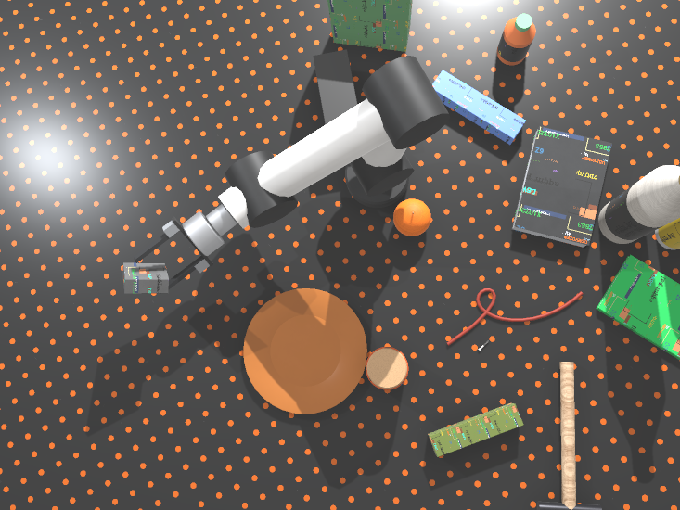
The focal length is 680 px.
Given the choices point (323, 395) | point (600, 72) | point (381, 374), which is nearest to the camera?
point (381, 374)

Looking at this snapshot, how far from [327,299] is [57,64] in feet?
2.562

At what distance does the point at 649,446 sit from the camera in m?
1.256

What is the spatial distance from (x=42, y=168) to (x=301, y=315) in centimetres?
63.5

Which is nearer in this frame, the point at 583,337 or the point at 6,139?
the point at 583,337

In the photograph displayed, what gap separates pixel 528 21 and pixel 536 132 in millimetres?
213

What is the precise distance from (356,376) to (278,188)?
1.286ft

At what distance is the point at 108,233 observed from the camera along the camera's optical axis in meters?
1.387

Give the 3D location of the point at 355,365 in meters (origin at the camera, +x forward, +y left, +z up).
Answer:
(1.300, -0.030, -0.212)

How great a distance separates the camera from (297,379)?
51.60 inches

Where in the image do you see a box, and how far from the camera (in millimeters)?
(335, 83), 1309 millimeters

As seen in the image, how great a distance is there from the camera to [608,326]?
1.296 m

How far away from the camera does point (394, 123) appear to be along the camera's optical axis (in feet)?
3.331

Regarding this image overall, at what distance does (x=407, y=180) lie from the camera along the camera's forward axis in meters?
1.334

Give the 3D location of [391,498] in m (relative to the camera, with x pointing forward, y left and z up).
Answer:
(1.268, -0.095, -0.454)

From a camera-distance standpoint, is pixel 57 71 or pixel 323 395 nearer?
pixel 323 395

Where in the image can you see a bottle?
[516, 40]

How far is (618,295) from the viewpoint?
1.291m

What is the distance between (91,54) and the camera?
1.457 meters
